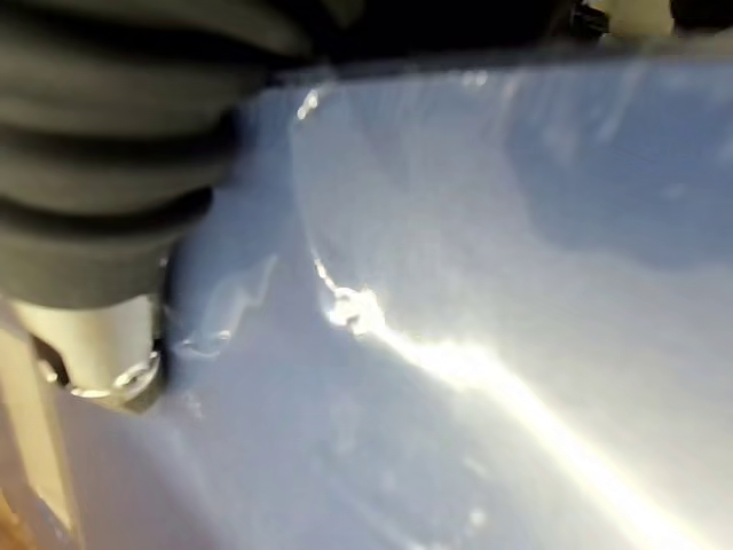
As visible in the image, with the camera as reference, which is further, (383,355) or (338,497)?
(338,497)

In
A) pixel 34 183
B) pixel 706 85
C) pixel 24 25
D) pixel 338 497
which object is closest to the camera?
pixel 706 85

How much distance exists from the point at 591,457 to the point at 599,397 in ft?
0.06

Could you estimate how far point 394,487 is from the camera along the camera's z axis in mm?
149

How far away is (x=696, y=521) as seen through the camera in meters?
0.08

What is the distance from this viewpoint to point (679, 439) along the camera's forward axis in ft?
0.27

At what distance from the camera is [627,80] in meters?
0.07

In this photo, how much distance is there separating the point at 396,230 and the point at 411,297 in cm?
2.2

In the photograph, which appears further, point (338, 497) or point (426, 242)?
point (338, 497)

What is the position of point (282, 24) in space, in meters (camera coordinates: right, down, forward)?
(-0.023, -0.084, 0.110)

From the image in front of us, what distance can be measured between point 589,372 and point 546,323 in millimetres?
16

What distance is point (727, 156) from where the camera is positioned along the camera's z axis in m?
0.06

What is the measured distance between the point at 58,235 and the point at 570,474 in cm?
18.4

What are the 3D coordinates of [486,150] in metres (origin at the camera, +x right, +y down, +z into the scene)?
(0.036, -0.038, 0.095)

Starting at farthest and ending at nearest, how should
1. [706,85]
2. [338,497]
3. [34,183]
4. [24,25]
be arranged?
[338,497], [34,183], [24,25], [706,85]

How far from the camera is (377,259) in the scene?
119 millimetres

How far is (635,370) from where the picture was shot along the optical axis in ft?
0.29

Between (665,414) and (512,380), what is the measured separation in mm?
36

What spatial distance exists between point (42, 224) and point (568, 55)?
162 millimetres

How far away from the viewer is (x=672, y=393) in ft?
0.27

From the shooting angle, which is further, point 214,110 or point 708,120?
point 214,110

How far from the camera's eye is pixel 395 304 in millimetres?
119

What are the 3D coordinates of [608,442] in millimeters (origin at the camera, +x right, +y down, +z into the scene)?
(68, 41, 92)
